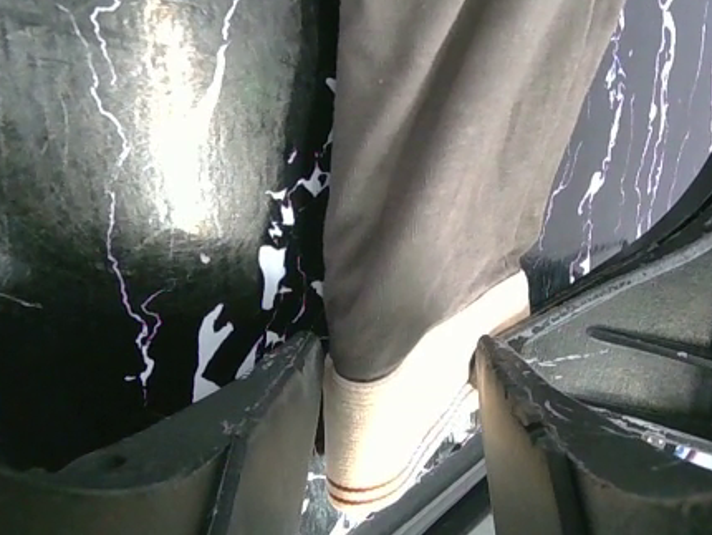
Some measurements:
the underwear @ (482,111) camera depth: 0.14 meters
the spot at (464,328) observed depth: 0.16 meters
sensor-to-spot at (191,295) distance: 0.13 meters
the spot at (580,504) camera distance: 0.07 meters
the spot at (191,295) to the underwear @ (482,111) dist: 0.07 meters
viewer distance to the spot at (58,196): 0.10 meters
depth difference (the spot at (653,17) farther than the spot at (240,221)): 0.12 meters
